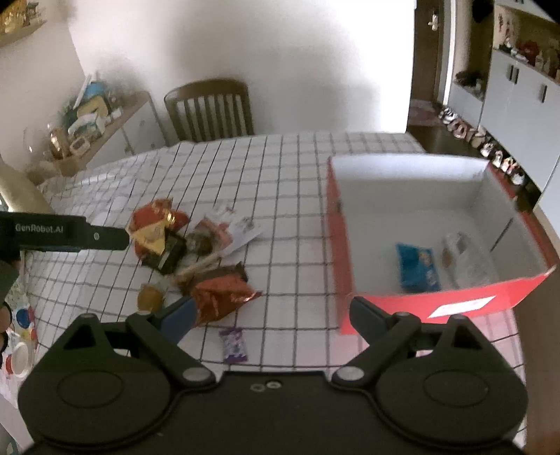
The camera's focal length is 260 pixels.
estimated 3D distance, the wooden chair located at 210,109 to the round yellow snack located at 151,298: 1.039 metres
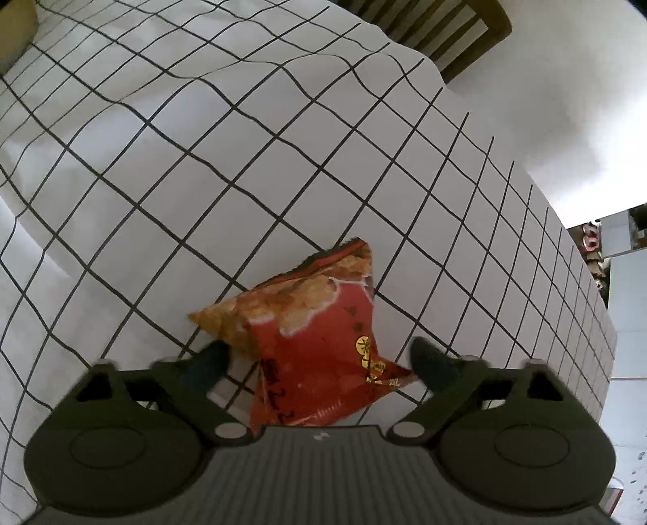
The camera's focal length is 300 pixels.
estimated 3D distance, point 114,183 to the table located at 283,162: 0.105 metres
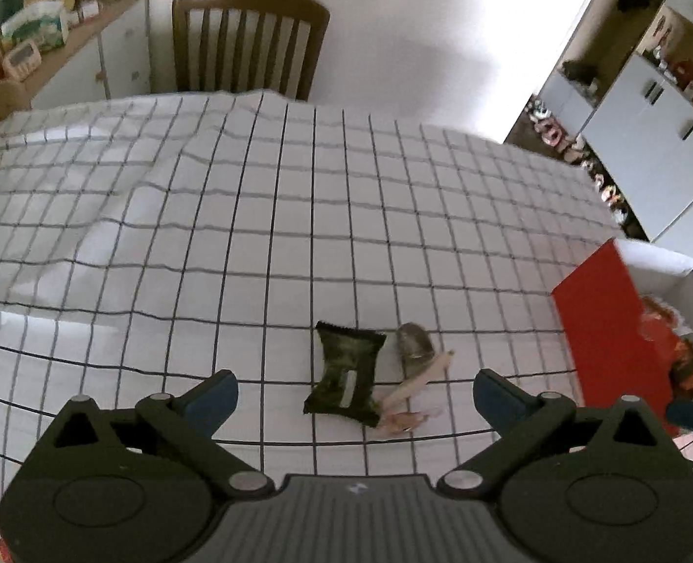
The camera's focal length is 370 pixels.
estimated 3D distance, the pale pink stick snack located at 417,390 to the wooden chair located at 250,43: 0.979 metres
